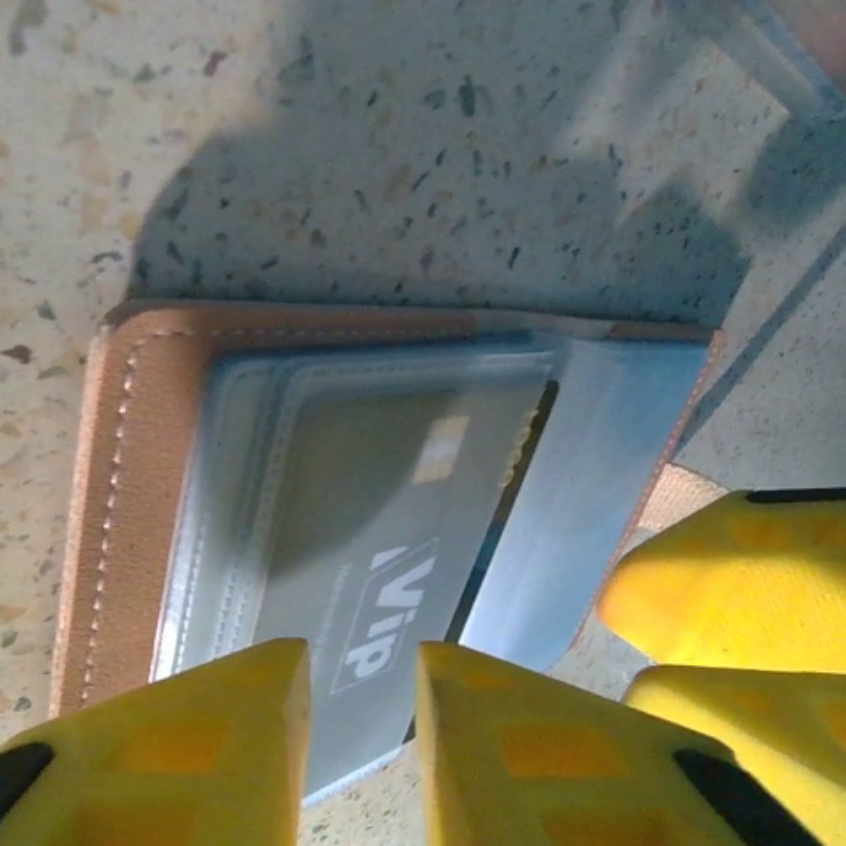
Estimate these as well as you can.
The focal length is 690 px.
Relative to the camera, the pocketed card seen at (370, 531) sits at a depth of 10 centimetres.
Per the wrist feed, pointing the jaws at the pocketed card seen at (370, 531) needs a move up.
